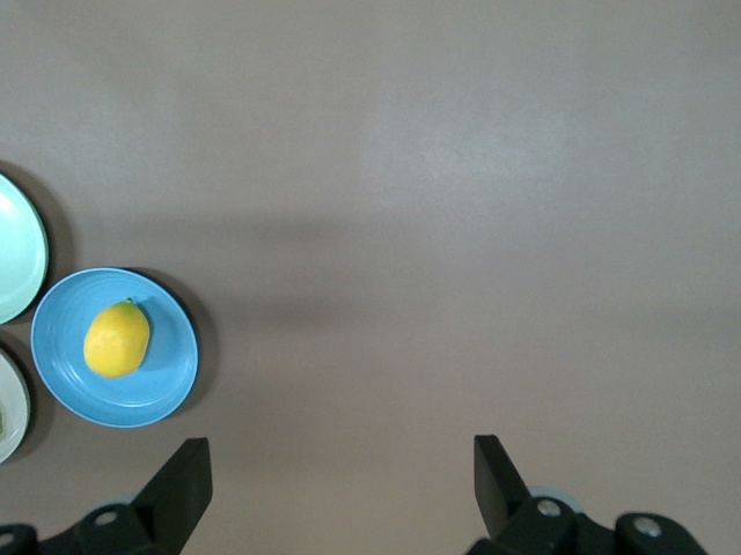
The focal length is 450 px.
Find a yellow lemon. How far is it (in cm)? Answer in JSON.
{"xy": [117, 339], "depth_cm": 47.8}
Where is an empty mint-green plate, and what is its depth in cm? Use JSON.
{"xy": [14, 260], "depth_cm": 51.8}
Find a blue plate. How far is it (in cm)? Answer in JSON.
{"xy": [166, 376], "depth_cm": 53.9}
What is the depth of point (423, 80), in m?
0.475
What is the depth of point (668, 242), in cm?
49.9
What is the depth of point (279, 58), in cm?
47.5
